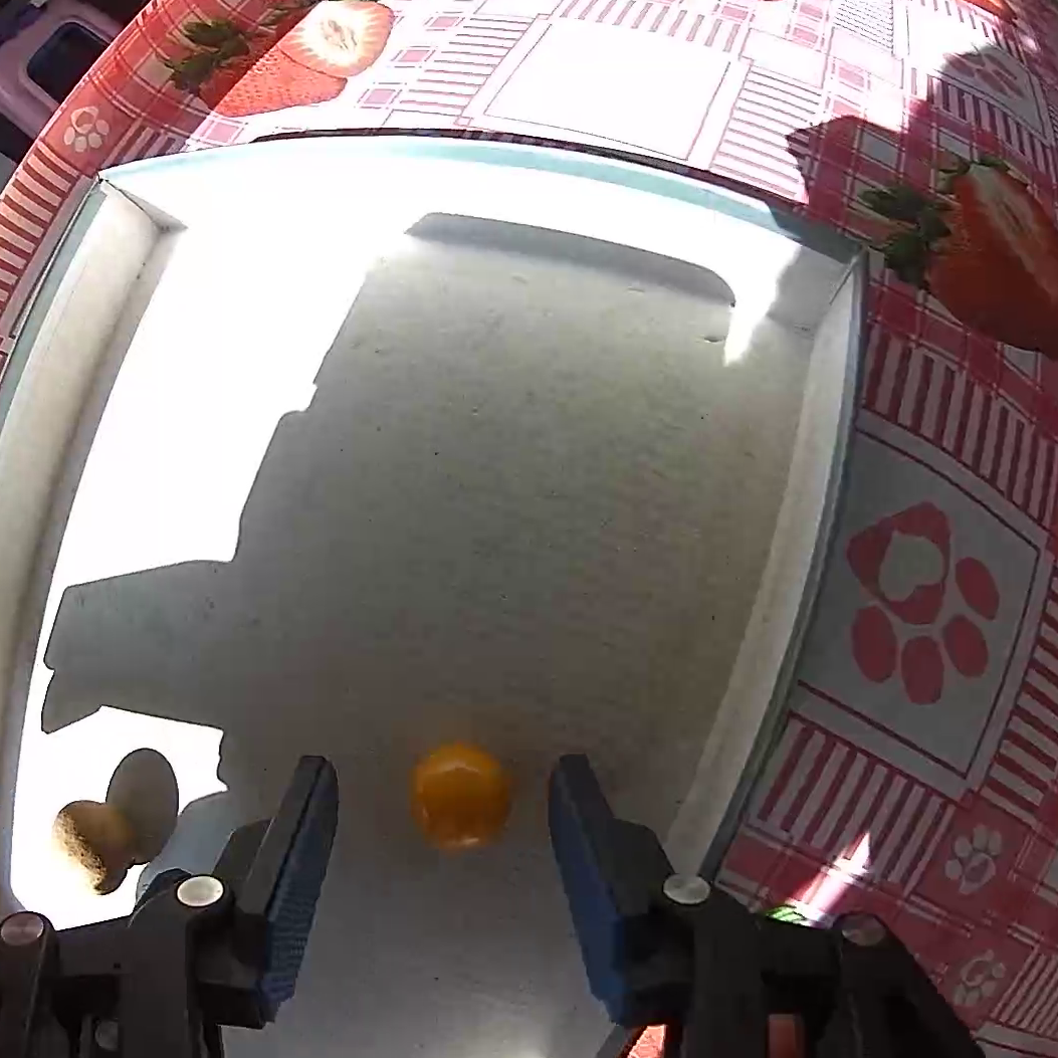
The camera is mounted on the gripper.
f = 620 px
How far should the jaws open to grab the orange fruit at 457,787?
0.020m
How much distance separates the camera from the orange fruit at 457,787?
0.121m
